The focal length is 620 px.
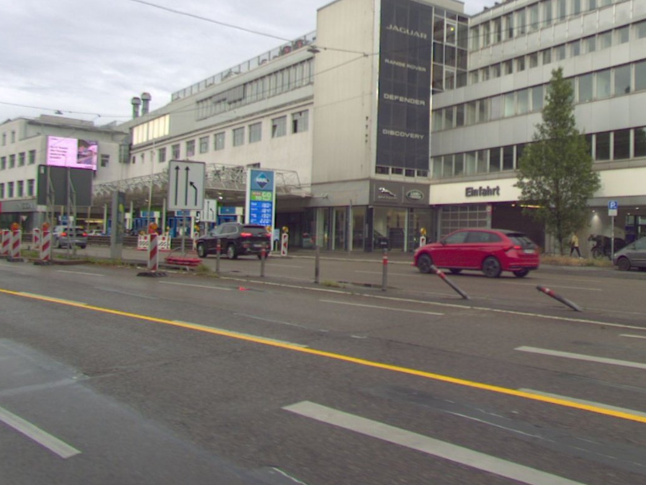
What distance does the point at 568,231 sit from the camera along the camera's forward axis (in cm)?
3133

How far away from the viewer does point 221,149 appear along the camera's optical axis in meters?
66.7

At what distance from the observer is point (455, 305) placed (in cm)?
1133

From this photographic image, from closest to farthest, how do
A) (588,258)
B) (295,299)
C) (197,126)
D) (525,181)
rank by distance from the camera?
(295,299) → (525,181) → (588,258) → (197,126)

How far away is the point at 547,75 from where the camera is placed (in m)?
36.0

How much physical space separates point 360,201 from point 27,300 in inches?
1280

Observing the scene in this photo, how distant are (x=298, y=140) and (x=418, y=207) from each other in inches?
517

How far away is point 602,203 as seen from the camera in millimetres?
32410

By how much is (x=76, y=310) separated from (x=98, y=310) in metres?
0.34

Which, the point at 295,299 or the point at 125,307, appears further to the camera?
the point at 295,299

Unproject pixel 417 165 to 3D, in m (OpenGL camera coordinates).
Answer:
(7.15, 5.62, -45.93)

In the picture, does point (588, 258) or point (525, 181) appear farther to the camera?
point (588, 258)

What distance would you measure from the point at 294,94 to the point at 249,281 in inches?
1522

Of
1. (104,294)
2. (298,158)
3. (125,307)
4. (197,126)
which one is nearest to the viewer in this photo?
(125,307)

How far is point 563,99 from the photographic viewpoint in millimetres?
31016

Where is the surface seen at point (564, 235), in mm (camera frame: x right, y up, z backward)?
(12734, 328, -31310)

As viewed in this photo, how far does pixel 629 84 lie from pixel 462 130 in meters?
12.0

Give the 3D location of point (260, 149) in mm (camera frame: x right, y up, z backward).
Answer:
(-5646, 8412, -58893)

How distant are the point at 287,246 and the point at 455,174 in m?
16.8

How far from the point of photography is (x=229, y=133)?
213 ft

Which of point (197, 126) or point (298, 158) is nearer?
point (298, 158)

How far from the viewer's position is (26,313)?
1126 centimetres

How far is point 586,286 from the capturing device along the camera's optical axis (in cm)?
1553
